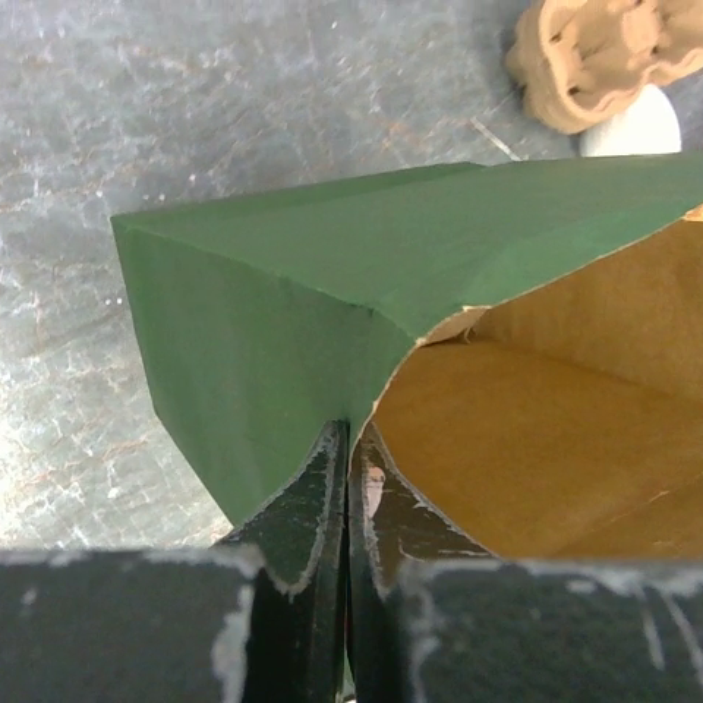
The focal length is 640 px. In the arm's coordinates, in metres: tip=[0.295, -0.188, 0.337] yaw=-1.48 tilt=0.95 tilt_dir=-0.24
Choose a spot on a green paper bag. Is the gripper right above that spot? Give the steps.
Green paper bag: pixel (564, 315)
Going straight down, the gripper lands at: (164, 379)
Error right in the picture ≈ 0.174 m
Error up in the picture ≈ 0.036 m
Picture right, in the arm's axes = (cos(yaw), sin(yaw)) = (cos(-1.48), sin(-1.48)) = (0.091, -0.996)
Picture up, in the arm's axes = (-sin(yaw), cos(yaw)) = (0.996, 0.091)
Move = error right × picture right + error up × picture up = 0.174 × (0.091, -0.996) + 0.036 × (0.996, 0.091) = (0.052, -0.170) m
Target = tip + move = (0.295, -0.188) + (0.052, -0.170) = (0.347, -0.358) m
Distance to move = √(0.052² + (-0.170)²) = 0.178 m
Lined up (within 0.02 m)? 0.178 ≥ 0.02, so no
